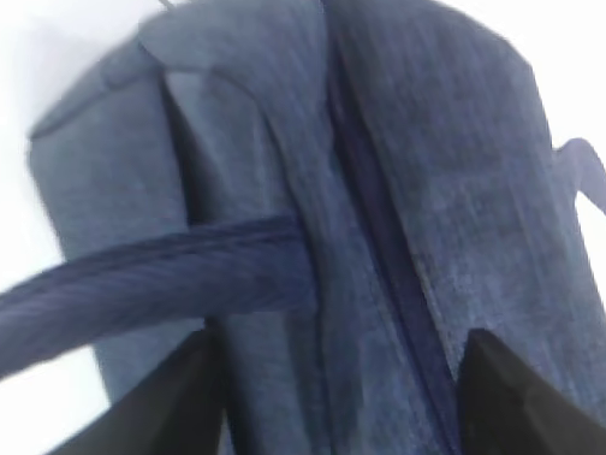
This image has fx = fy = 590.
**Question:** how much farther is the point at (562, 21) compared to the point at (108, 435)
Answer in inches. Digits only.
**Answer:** 11.1

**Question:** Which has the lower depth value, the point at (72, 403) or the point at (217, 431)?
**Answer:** point at (217, 431)

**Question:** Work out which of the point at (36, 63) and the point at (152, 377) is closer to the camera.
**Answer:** point at (152, 377)

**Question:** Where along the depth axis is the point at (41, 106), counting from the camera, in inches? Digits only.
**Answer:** 10.8

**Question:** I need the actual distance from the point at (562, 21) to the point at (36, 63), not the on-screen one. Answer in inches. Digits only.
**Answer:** 11.8

